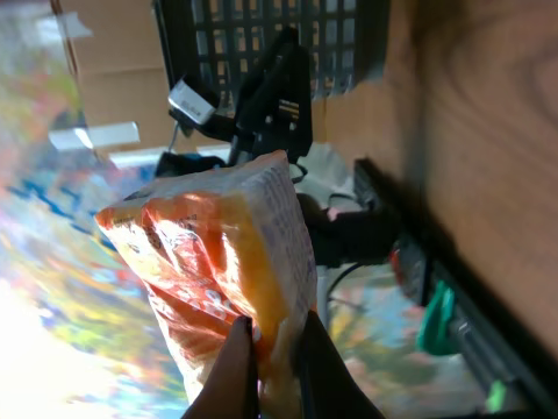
- point (112, 116) depth from viewpoint: 35.5 inches
- point (419, 213) depth from viewpoint: 16.9 inches
- point (377, 305) depth from viewpoint: 48.6 inches
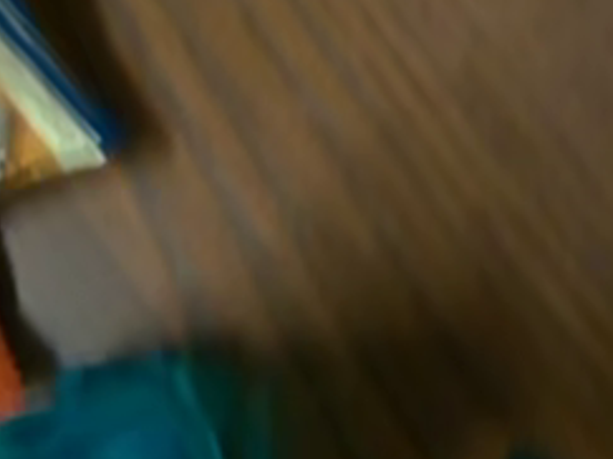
- point (23, 46) depth from viewpoint: 6.6 inches
- point (230, 268) depth from viewpoint: 8.0 inches
- point (34, 107) depth from viewpoint: 6.5 inches
